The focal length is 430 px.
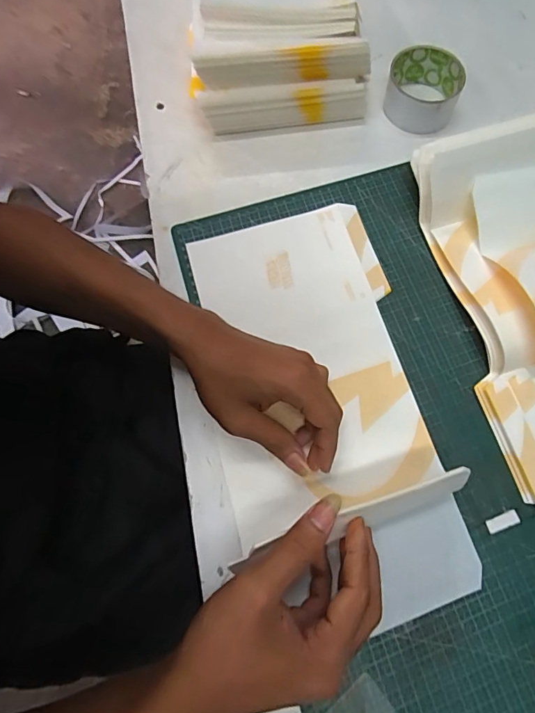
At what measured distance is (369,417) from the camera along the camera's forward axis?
0.369 m

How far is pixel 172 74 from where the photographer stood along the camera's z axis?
49.1 cm

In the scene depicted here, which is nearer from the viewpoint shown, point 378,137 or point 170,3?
point 378,137

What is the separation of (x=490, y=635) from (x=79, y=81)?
181.1 cm

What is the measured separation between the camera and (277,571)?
25.5cm

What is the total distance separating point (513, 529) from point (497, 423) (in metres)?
0.084

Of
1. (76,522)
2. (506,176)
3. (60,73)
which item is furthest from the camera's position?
(60,73)

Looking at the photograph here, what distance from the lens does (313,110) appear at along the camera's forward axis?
436 millimetres

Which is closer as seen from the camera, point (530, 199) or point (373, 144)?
point (530, 199)

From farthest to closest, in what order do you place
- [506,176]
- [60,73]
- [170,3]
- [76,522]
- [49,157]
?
[60,73] → [49,157] → [170,3] → [76,522] → [506,176]

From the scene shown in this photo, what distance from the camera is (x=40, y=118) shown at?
56.97 inches

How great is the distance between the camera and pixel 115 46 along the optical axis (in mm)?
1456

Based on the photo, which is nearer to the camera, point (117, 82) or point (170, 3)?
point (170, 3)

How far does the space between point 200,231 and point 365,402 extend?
0.771 feet

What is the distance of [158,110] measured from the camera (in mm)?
491

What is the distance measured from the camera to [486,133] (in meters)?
0.351

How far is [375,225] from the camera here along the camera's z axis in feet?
1.374

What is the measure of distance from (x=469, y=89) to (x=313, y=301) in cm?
38.7

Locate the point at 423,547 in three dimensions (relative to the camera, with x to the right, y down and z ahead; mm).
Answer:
(127, 150, 342)

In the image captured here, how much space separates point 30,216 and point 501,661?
50.7cm

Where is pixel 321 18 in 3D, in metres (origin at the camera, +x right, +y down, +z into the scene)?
(0.056, -0.352, 0.404)

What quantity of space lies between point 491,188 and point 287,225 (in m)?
0.203

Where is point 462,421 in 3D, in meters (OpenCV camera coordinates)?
(0.171, 0.055, 0.357)
